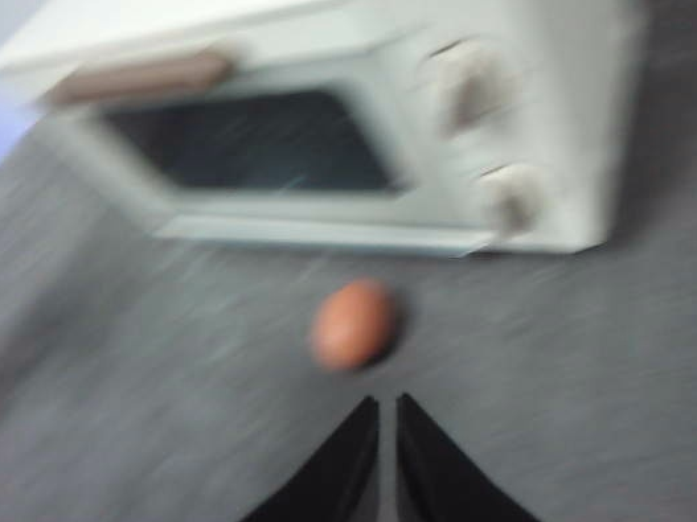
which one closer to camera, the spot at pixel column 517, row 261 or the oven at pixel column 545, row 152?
oven at pixel column 545, row 152

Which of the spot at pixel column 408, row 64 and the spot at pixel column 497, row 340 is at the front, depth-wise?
spot at pixel column 408, row 64

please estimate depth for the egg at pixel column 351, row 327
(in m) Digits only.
0.358

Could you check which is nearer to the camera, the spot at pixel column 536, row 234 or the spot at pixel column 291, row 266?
spot at pixel column 536, row 234

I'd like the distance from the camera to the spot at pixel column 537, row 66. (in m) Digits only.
0.241

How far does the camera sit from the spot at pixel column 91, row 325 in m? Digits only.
0.531

